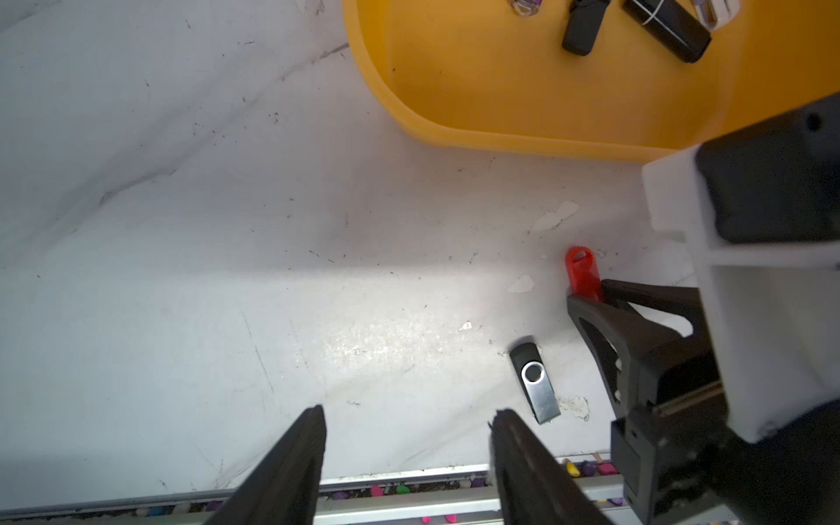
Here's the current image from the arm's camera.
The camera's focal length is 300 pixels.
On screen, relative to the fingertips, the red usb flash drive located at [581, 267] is higher.
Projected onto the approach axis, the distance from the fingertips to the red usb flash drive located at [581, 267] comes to 10.7cm.
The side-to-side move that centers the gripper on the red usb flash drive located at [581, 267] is 11.0cm right.
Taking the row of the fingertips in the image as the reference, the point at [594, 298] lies above it.
